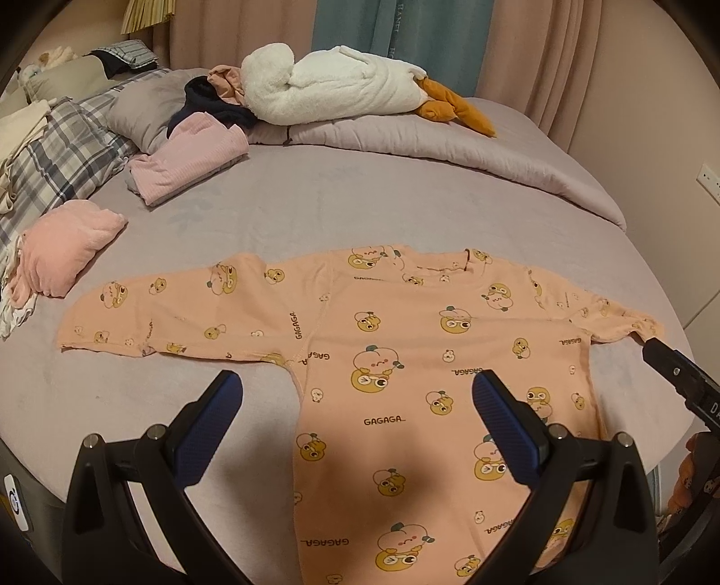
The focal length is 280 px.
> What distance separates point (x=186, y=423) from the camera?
0.067m
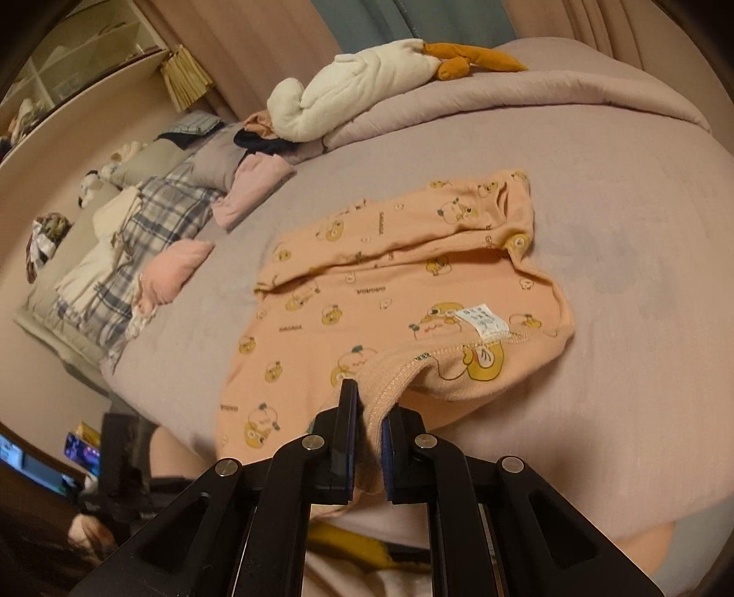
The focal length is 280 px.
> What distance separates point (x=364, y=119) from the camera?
0.598m
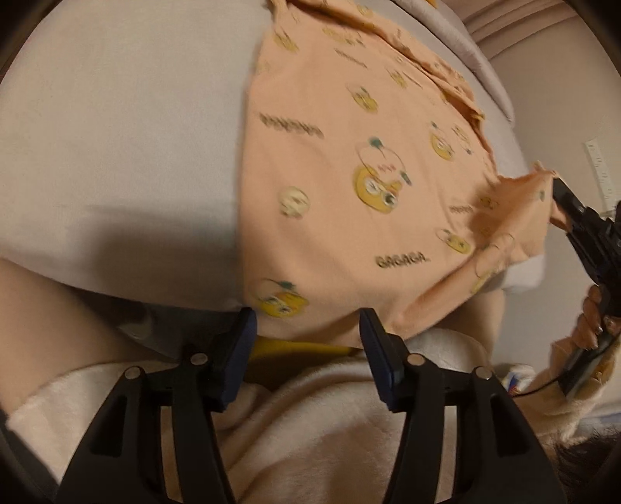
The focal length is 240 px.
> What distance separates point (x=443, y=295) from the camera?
0.135m
